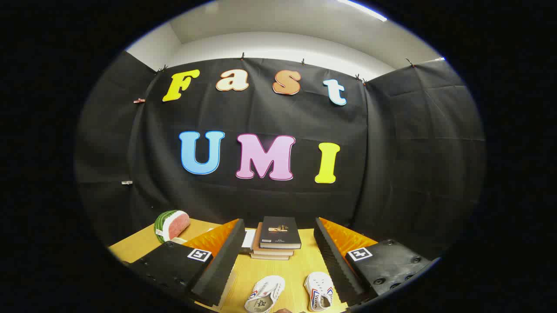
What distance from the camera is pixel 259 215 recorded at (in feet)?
2.907

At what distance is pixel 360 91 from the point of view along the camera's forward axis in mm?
1044

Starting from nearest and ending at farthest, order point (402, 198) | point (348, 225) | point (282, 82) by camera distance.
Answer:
point (402, 198) < point (282, 82) < point (348, 225)

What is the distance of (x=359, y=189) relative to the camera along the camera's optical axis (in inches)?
40.19

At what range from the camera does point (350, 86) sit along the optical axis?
102.6cm

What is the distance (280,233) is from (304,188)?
1.486 ft

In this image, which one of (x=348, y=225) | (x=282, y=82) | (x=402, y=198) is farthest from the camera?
(x=348, y=225)

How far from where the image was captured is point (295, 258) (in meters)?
0.479

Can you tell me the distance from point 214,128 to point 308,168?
695 millimetres

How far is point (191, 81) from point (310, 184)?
1.280 metres

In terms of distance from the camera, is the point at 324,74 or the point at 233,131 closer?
the point at 233,131

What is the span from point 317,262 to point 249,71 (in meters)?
1.394

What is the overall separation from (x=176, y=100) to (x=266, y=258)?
126.6cm

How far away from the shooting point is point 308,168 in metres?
0.942

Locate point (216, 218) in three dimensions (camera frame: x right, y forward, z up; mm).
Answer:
(-451, 833, -447)

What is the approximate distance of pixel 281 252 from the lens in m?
0.459

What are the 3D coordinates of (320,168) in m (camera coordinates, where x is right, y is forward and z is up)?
(0.256, 0.956, -0.050)

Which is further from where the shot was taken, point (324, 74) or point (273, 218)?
point (324, 74)

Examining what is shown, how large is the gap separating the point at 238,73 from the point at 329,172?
3.567 ft

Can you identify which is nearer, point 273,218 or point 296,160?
point 273,218

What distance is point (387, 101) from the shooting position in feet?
2.816

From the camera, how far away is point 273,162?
90.3cm

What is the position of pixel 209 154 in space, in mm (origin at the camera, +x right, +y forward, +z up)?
(-471, 828, 56)
